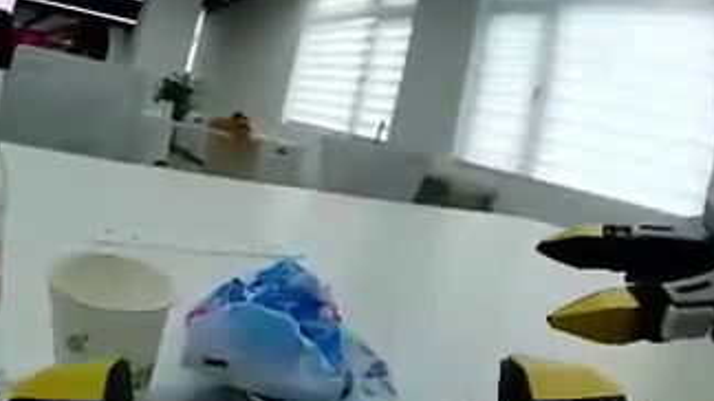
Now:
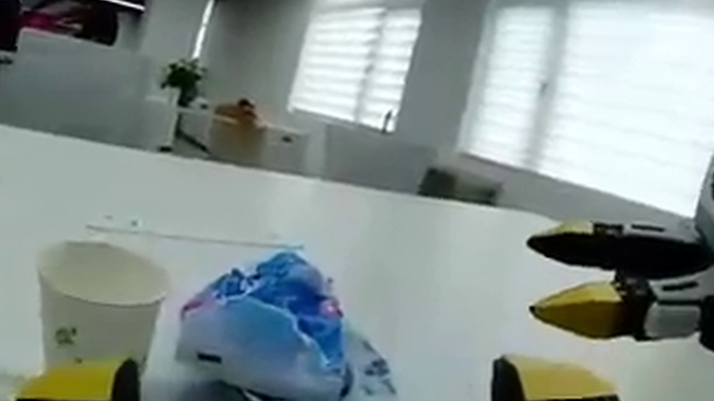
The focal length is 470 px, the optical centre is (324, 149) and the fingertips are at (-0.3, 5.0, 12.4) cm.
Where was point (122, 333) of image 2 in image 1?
[130, 340]
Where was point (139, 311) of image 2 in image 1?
[147, 318]
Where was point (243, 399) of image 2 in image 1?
out of view
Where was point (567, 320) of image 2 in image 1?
[584, 328]
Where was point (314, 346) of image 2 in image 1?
[315, 349]
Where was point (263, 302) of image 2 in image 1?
[266, 308]
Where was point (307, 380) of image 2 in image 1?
[309, 381]
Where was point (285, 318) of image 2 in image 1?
[287, 323]
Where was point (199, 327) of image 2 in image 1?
[204, 333]
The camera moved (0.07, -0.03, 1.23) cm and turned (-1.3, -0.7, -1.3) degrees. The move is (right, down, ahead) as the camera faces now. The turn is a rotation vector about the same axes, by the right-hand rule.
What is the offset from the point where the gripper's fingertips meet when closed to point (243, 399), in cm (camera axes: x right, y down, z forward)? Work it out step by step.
Same point in image 1: out of view, so can't triangulate
Estimated depth ≈ 24.5 cm
Right of the camera ≈ -4.8 cm
Down from the camera ≈ 14.7 cm
From the fingertips = (right, down, depth) - fingertips = (-4.8, 14.7, 24.5) - (-0.3, 5.0, 12.4) = (-4.5, 9.7, 12.1) cm
If I closed now, would that point be between the fingertips? no
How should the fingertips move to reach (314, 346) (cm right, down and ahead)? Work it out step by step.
Same point in image 1: (315, 349)
Lens distortion: too large to triangulate
Estimated depth ≈ 24.9 cm
Right of the camera ≈ -0.6 cm
Down from the camera ≈ 11.1 cm
From the fingertips = (right, down, depth) - fingertips = (-0.6, 11.1, 24.9) - (-0.3, 5.0, 12.4) = (-0.3, 6.1, 12.5) cm
If I closed now, would that point be between the fingertips? no
